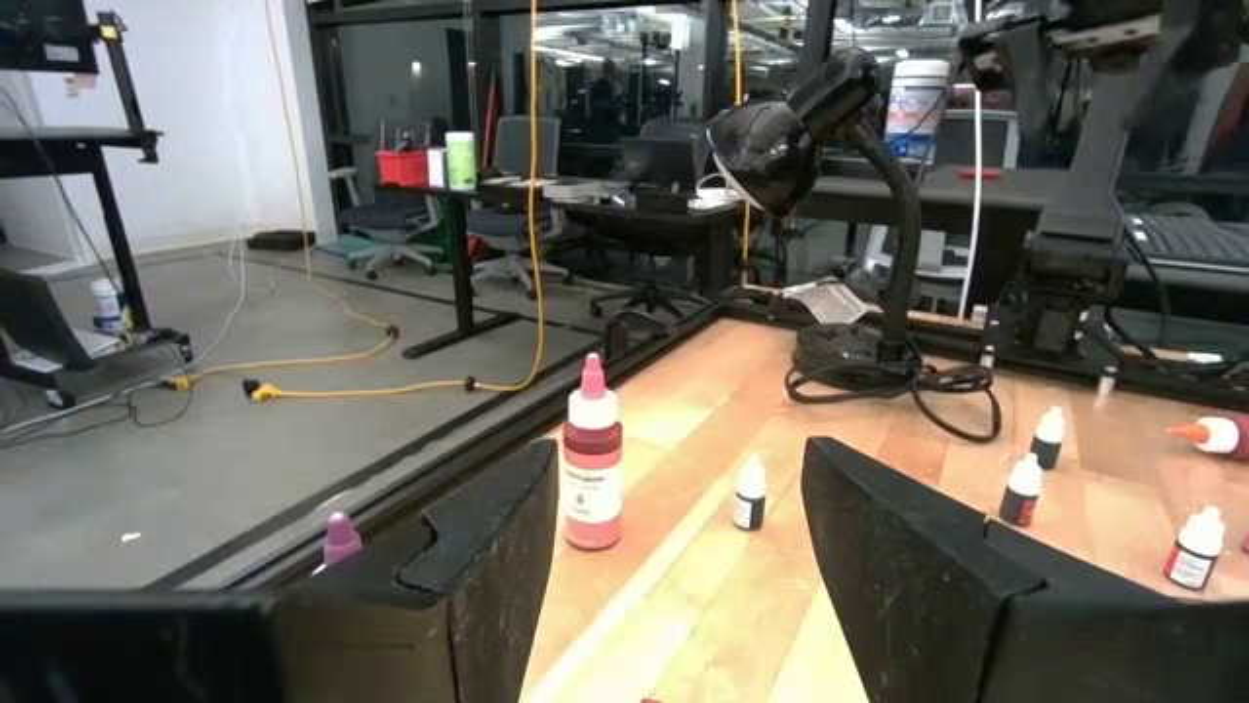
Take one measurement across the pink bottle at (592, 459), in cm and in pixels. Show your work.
True size ≈ 11.9 cm
Endpoints: (592, 354), (592, 549)
Size in the image = 549 − 354 = 195 px
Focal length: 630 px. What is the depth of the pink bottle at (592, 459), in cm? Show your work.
Distance from the camera = focal length × true size / size in the image = 630 × 11.9 / 195 = 38.4 cm
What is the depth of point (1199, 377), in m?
0.626
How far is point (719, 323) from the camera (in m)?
0.805
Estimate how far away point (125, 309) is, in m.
2.828
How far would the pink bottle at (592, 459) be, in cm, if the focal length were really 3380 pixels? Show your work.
Distance from the camera = focal length × true size / size in the image = 3380 × 11.9 / 195 = 206.3 cm
